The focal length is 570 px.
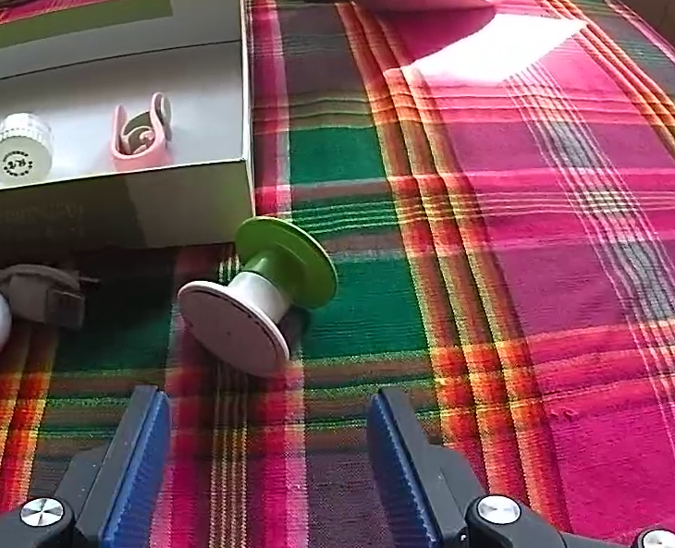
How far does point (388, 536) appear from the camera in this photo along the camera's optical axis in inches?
5.05

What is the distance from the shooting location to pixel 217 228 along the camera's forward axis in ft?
0.604

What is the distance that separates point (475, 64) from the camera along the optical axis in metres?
0.273

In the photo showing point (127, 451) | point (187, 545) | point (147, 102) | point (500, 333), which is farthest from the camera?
point (147, 102)

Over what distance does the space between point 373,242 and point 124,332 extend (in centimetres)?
8.6

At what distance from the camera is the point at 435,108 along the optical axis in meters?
0.244

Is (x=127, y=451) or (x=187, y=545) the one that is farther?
(x=187, y=545)

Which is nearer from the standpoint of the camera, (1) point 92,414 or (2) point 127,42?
(1) point 92,414

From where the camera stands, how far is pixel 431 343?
16.5 centimetres

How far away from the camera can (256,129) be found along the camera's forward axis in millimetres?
232

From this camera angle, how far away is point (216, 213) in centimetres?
17.8

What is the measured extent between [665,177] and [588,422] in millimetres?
131

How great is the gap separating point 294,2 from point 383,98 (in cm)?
12.8

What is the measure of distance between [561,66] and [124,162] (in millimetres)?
228

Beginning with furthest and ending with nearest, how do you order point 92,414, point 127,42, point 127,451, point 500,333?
point 127,42
point 500,333
point 92,414
point 127,451

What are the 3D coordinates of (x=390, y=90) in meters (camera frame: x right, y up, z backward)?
(0.026, 0.083, -0.250)

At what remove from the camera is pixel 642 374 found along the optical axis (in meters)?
0.156

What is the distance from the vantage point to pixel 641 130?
0.240 m

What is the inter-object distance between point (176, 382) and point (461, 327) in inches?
3.35

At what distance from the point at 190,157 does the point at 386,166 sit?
0.253ft

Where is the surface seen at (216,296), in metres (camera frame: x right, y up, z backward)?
(-0.029, -0.005, -0.136)

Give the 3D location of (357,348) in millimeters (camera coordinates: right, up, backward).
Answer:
(6, -21, -163)

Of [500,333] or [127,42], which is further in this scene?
[127,42]
